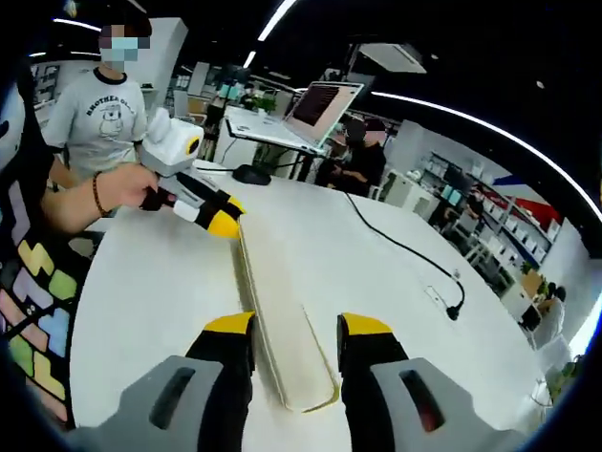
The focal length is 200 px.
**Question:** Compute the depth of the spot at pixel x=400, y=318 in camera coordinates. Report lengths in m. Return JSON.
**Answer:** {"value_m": 0.273}

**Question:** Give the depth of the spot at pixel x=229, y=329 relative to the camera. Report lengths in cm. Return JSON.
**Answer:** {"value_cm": 8.6}

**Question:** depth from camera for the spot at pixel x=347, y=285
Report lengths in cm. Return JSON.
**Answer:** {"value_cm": 30.2}

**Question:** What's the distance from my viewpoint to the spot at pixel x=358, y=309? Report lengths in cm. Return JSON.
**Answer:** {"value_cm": 26.5}

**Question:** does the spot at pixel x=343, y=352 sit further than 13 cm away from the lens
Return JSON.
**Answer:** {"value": false}

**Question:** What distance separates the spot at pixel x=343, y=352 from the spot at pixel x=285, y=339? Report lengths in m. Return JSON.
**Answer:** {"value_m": 0.097}

